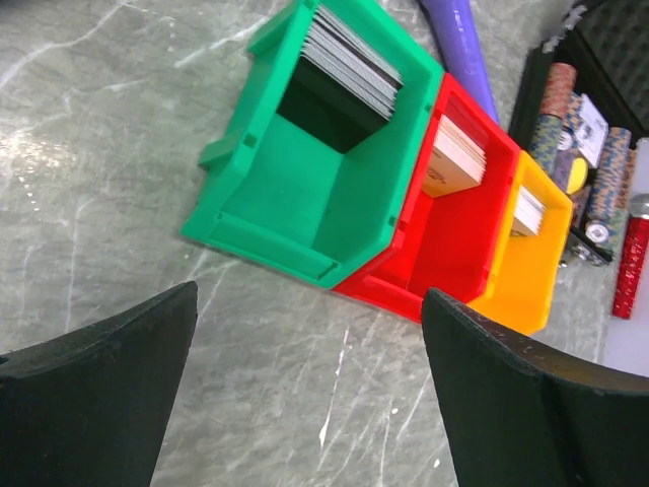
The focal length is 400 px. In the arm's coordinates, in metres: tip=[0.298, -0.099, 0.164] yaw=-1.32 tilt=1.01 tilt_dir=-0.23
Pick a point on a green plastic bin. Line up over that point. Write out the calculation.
Green plastic bin: at (274, 172)
Spot straight below the gripper: (184, 265)
Offset right in the picture ≈ 0.066 m
Offset up in the picture ≈ 0.069 m
Picture right, in the arm's axes = (cos(yaw), sin(yaw)) = (cos(-1.32), sin(-1.32)) = (0.248, -0.969)
Picture up, in the arm's axes = (-sin(yaw), cos(yaw)) = (0.969, 0.248)
Move = offset right × picture right + offset up × picture up = 0.066 × (0.248, -0.969) + 0.069 × (0.969, 0.248) = (0.083, -0.047) m
New position = tip + move = (0.298, -0.099) + (0.083, -0.047) = (0.381, -0.146) m
Distance to move = √(0.083² + (-0.047)²) = 0.095 m
Already lined up (within 0.02 m)? 0.095 ≥ 0.02, so no
